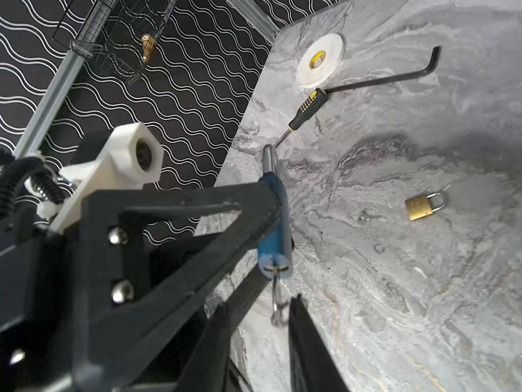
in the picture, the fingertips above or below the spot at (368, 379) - above
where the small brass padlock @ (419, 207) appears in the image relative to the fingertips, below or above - above
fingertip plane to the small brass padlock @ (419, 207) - 18.8 cm
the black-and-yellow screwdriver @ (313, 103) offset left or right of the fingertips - 10.7 cm right
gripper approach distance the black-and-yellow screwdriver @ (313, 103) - 43.2 cm
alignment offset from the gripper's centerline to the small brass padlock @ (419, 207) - 18.9 cm right, 9.0 cm down
